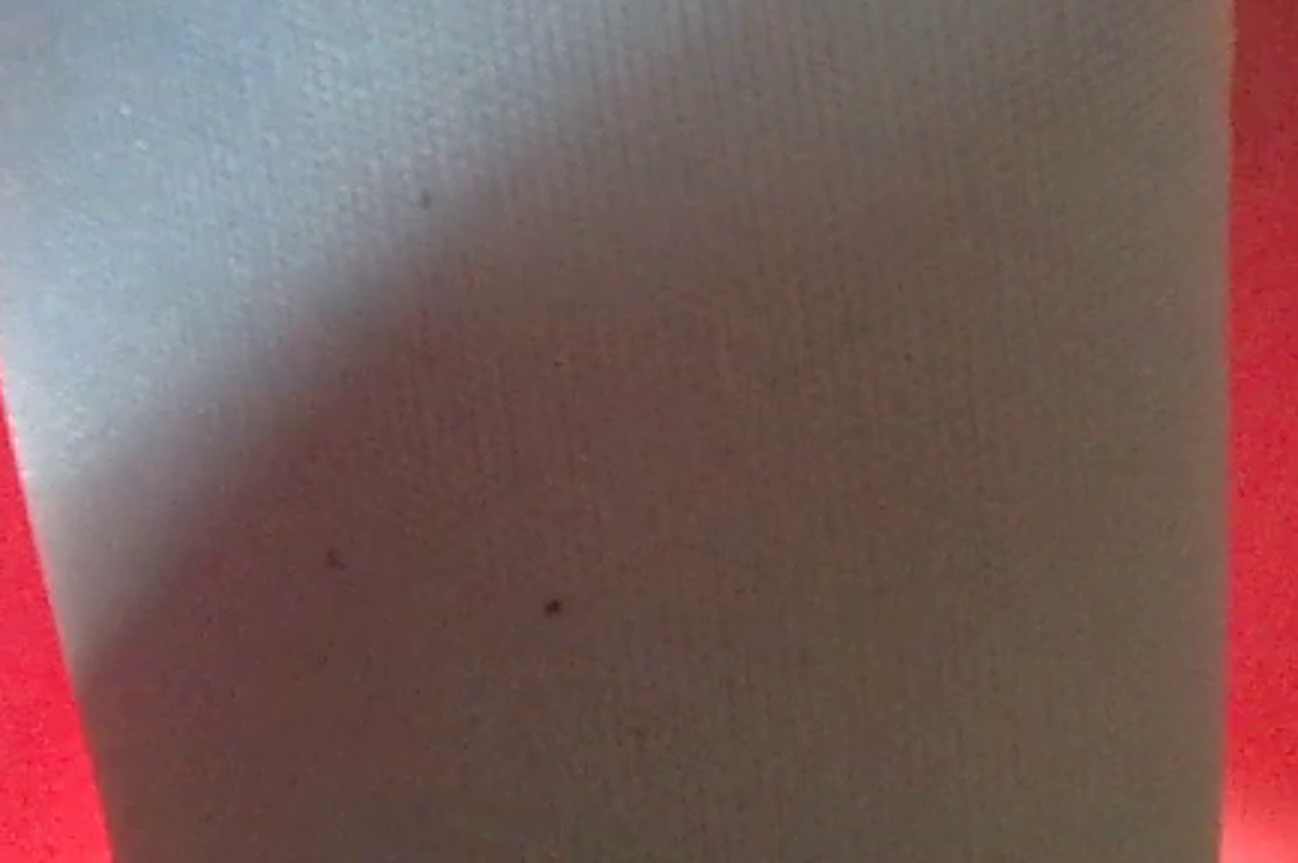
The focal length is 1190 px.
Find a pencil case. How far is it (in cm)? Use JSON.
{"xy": [592, 540], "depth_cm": 5.3}
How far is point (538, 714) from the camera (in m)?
0.05
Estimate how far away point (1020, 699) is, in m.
0.05
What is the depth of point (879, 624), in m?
0.05
